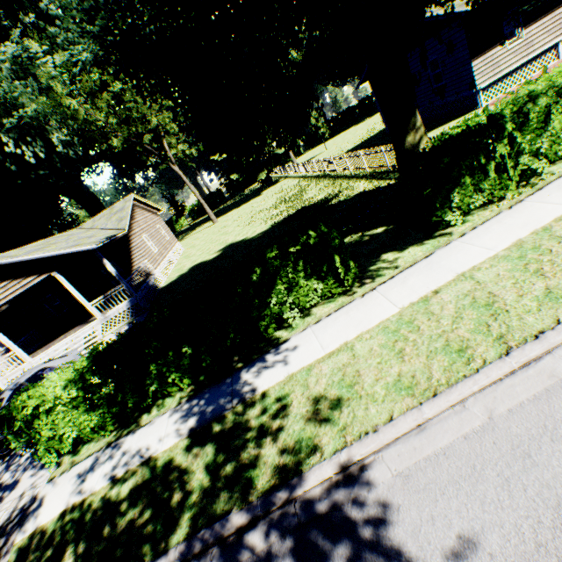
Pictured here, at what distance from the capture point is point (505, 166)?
312 inches

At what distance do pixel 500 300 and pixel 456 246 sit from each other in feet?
7.15

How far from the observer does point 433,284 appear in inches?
229

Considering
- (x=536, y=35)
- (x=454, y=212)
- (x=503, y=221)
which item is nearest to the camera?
(x=503, y=221)

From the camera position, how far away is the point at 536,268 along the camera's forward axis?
189 inches

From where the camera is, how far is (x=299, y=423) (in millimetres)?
4680

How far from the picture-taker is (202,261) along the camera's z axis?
20.5m

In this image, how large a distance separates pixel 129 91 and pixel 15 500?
1164 inches

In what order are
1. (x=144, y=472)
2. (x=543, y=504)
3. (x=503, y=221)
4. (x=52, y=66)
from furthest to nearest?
(x=52, y=66)
(x=503, y=221)
(x=144, y=472)
(x=543, y=504)

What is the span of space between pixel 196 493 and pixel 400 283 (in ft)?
18.5

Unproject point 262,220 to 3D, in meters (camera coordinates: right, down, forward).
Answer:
(-1.45, -4.62, 21.58)

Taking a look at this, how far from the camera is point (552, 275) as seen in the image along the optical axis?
14.9 ft

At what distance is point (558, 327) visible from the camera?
12.6 ft

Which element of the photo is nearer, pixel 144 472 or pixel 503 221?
pixel 144 472

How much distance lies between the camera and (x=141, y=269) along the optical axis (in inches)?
752

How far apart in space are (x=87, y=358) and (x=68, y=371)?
0.60 m

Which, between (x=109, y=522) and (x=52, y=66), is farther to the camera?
(x=52, y=66)

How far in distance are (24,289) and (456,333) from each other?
19983 millimetres

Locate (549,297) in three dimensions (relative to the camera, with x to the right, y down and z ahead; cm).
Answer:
(407, 25, 426)

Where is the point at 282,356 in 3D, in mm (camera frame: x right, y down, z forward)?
(30, 1729, 6395)

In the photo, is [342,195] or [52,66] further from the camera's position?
[52,66]

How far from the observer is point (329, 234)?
650 centimetres

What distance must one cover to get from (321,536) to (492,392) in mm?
2808
